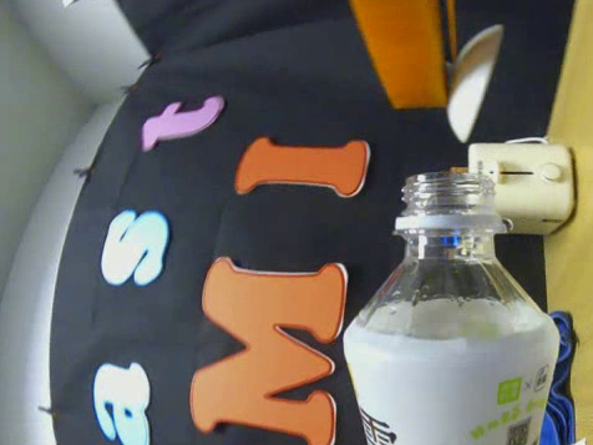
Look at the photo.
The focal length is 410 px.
What's the distance between the spot at pixel 480,262 and the cream toaster at 525,183? Roughly is fine. ~48 centimetres
depth of the spot at pixel 476,262
Roughly is fine. ~9 centimetres
Depth to the spot at pixel 581,277, please. Roughly is fine. ~40 centimetres
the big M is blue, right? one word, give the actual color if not Orange
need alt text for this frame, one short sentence A clear plastic bottle with a white label stands in front of cutout letters on a dark backdrop.
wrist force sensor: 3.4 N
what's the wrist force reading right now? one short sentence The wrist force sensor reads 3.4 N.
farther from camera: the spot at pixel 128,383 or the cream toaster at 525,183? The spot at pixel 128,383
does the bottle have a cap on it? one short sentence No, its threaded neck is uncapped.
